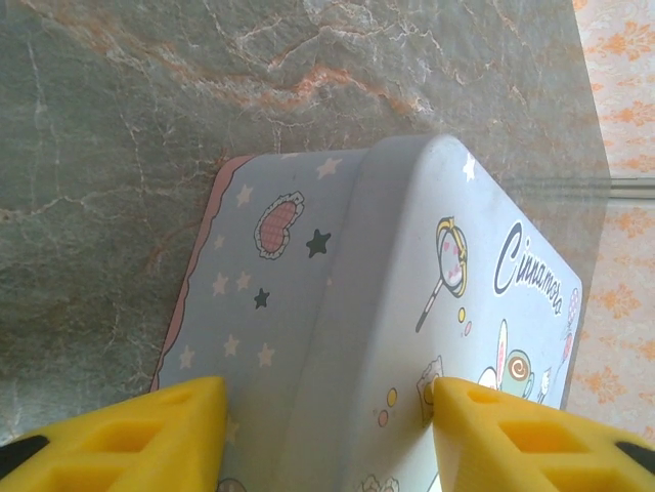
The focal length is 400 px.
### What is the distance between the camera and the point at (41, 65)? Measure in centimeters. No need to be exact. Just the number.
9

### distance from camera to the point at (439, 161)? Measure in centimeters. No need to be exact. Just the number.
8

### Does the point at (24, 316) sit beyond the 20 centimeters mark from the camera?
no

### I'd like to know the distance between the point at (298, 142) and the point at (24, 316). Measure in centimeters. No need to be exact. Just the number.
10

